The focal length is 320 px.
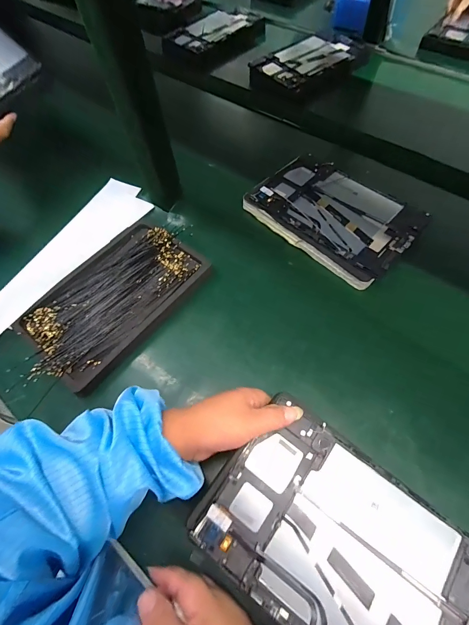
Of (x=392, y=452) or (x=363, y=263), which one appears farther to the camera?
(x=363, y=263)

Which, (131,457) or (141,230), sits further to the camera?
(141,230)

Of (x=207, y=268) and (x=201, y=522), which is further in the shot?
(x=207, y=268)

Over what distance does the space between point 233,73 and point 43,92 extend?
51.9cm

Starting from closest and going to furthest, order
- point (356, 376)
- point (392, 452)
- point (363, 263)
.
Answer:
point (392, 452), point (356, 376), point (363, 263)

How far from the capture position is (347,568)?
27.3cm

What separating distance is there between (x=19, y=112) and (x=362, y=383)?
640 millimetres

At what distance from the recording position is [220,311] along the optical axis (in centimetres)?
44.3

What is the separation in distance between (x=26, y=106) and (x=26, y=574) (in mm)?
602

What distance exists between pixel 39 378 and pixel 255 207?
1.297 feet

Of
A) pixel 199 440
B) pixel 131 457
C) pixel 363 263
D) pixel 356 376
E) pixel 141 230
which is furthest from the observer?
pixel 141 230

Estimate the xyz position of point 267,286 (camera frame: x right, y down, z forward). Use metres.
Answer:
(0.048, -0.038, 0.462)

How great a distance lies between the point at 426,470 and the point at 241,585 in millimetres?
219

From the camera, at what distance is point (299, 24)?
2.906 feet

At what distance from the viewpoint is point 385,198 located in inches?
19.84

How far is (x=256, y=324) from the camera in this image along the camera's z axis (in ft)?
1.43

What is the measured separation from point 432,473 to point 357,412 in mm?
92

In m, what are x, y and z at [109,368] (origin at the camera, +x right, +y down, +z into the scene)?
(-0.158, 0.070, 0.403)

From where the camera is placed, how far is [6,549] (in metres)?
0.20

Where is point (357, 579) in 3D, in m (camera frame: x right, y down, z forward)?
(0.104, 0.225, 0.270)

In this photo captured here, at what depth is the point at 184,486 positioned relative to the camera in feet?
0.92

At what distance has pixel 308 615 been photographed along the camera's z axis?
25.9 centimetres

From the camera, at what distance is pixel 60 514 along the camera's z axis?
0.25 m
